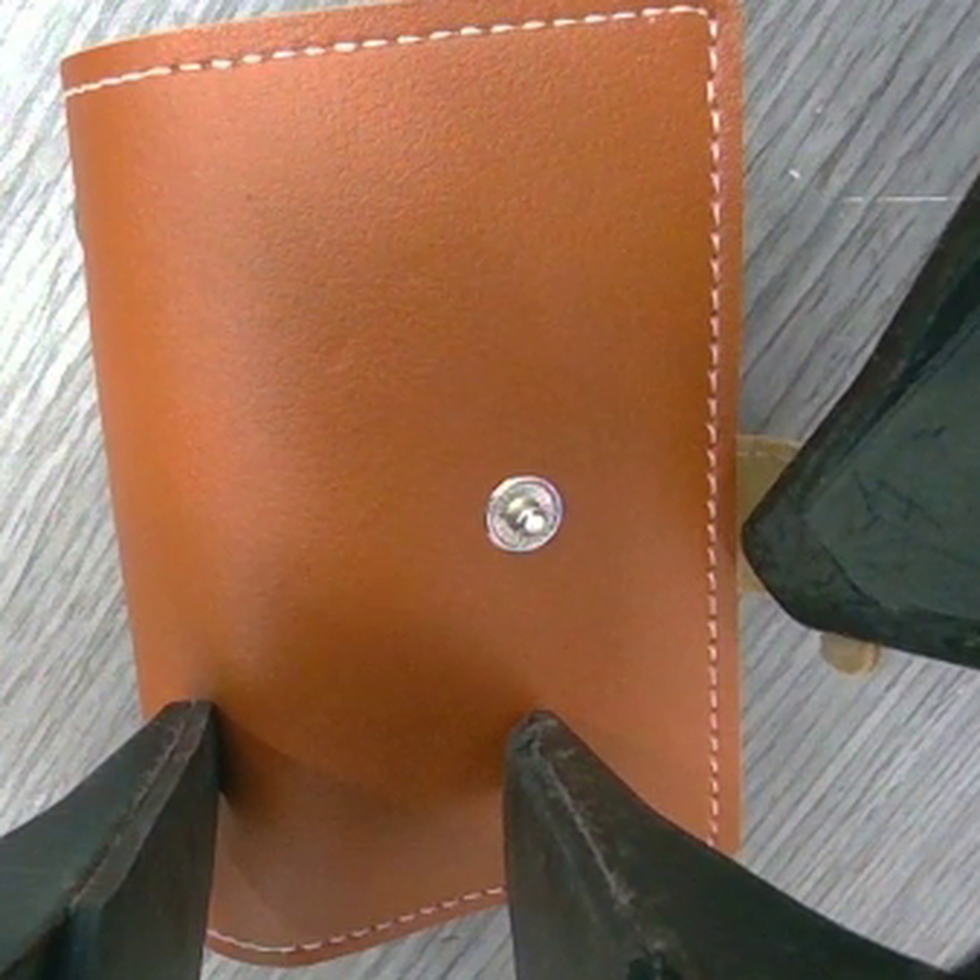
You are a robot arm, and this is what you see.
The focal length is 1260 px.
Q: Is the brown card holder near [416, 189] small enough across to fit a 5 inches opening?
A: Yes
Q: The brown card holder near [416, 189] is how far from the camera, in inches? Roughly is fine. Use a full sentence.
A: Looking through the camera, the brown card holder near [416, 189] is about 5 inches away.
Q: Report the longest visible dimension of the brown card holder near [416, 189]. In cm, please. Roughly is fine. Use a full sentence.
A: A ruler laid along the brown card holder near [416, 189] would read about 10 centimetres.
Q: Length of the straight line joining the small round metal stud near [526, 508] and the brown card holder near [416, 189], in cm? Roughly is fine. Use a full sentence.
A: Taking depth into account, the small round metal stud near [526, 508] and the brown card holder near [416, 189] are 4 centimetres apart.
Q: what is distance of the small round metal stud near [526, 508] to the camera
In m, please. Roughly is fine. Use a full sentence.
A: The small round metal stud near [526, 508] sits 0.14 metres from the camera.
